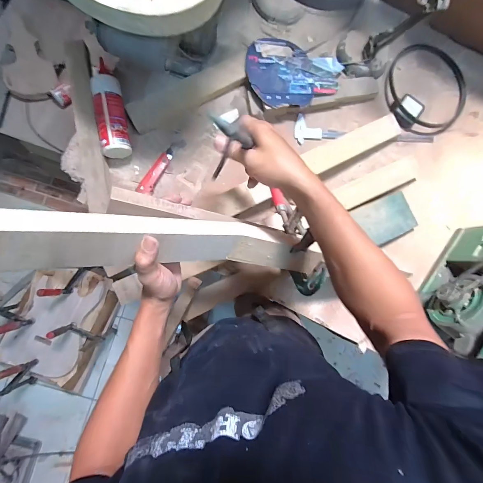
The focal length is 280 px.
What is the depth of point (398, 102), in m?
0.76
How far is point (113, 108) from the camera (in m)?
0.65
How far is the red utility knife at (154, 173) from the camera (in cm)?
69.6
